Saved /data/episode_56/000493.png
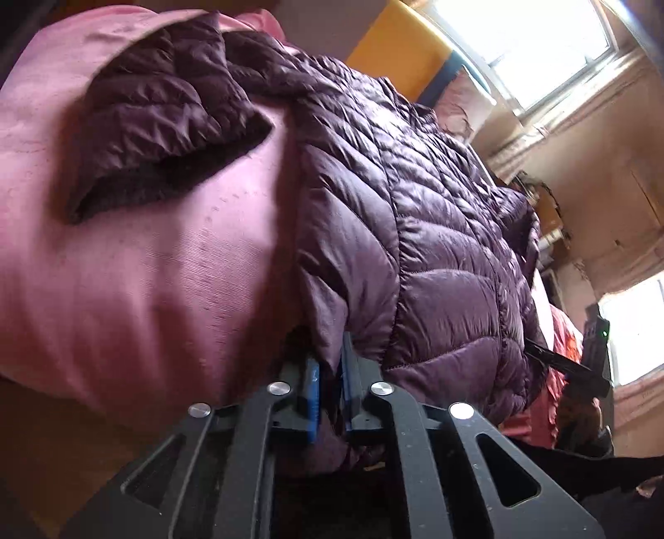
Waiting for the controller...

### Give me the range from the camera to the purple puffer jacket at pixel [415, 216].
About 17.8 cm.

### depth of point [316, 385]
7.8 cm.

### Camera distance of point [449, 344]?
About 14.4 cm.

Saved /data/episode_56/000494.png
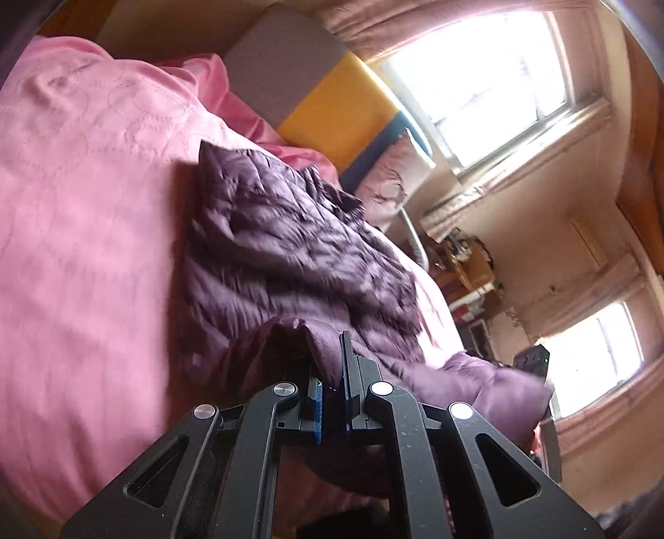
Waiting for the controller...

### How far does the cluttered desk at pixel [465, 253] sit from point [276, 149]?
They're about 196.2 cm apart.

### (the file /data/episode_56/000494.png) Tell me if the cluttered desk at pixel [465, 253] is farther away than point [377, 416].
Yep

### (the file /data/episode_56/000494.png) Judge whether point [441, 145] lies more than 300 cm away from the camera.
Nope

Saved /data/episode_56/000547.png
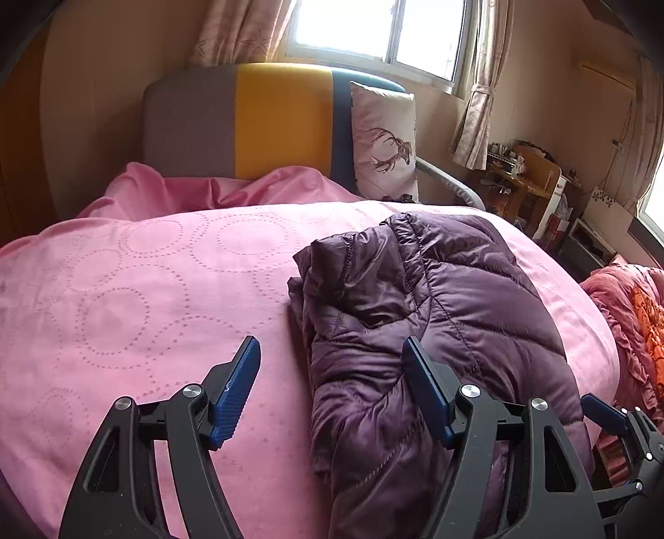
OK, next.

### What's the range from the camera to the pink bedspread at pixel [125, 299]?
That's 22.7 cm.

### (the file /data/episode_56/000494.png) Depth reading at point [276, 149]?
Point [276, 149] sits about 84.5 cm away.

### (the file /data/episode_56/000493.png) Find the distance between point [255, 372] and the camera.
Around 10.1 cm.

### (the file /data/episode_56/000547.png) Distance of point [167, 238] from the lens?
Estimated at 32.4 cm.

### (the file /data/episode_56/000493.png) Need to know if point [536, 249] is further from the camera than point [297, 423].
Yep

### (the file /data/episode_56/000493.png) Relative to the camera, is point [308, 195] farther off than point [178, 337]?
Yep

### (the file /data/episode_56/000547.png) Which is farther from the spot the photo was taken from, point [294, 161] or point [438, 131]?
That would be point [438, 131].

